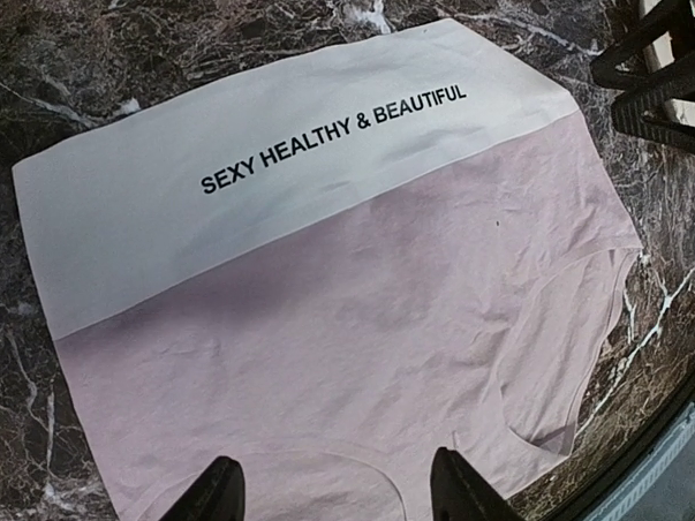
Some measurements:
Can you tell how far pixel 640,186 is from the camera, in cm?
24.5 cm
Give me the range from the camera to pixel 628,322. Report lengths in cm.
25.3 cm
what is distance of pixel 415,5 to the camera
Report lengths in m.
0.175 m
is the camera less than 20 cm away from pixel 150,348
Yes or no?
Yes
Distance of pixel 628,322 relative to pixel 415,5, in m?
0.269 m
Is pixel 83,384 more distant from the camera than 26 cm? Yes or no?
No
